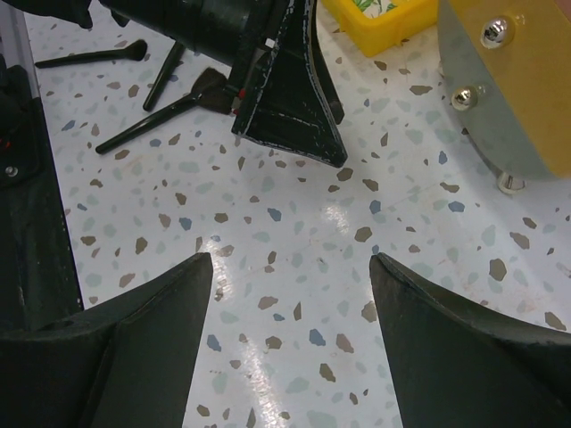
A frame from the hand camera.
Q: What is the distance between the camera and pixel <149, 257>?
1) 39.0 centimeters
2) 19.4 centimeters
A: 1
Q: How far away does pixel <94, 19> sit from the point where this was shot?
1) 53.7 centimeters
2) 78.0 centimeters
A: 1
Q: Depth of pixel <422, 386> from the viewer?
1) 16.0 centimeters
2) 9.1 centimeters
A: 2
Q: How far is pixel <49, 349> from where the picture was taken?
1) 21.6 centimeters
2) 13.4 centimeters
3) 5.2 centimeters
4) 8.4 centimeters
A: 3
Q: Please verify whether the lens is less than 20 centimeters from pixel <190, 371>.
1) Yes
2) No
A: 1
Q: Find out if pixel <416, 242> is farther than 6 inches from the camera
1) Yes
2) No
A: 1
